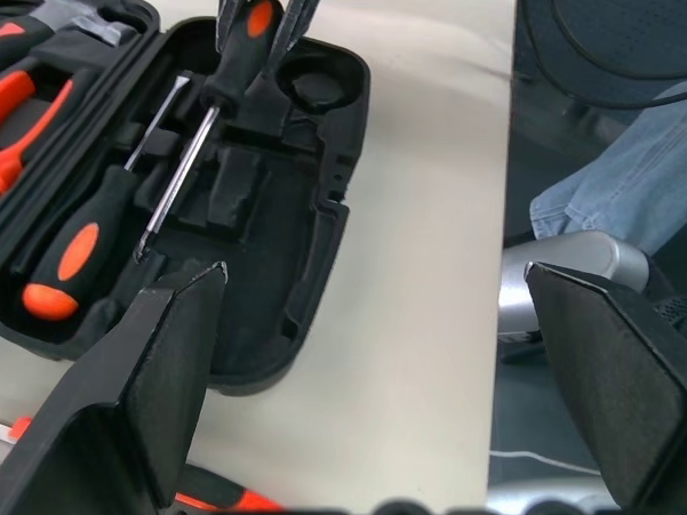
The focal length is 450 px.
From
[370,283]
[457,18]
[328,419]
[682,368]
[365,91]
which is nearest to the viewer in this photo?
[682,368]

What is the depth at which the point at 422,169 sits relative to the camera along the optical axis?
29.0 cm

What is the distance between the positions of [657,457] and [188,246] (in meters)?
0.209

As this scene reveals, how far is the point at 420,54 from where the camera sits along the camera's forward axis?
360 millimetres

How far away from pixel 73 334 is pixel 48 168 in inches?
3.45

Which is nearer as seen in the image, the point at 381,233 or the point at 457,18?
the point at 381,233

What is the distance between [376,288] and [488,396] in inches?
2.99

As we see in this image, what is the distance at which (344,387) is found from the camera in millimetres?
208

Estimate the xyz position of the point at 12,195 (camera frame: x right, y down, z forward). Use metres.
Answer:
(-0.154, -0.029, 0.207)

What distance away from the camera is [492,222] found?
27.4 centimetres

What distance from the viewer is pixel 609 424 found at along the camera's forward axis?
2.90 inches

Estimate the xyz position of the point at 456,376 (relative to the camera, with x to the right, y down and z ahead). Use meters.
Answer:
(0.055, 0.058, 0.219)

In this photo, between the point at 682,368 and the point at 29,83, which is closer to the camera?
the point at 682,368

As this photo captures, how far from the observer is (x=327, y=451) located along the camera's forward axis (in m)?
0.192

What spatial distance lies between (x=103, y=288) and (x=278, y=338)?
0.084 metres

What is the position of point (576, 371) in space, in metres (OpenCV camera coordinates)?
(0.043, 0.021, 0.082)

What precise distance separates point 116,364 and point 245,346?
0.139 metres

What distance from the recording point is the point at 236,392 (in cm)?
19.4

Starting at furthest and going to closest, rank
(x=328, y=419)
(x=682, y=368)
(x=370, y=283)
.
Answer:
(x=370, y=283) → (x=328, y=419) → (x=682, y=368)

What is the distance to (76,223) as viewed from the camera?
8.24 inches

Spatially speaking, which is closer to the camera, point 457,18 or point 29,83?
point 29,83

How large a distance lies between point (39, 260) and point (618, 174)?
1.014m

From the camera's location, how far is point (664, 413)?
6.3 cm
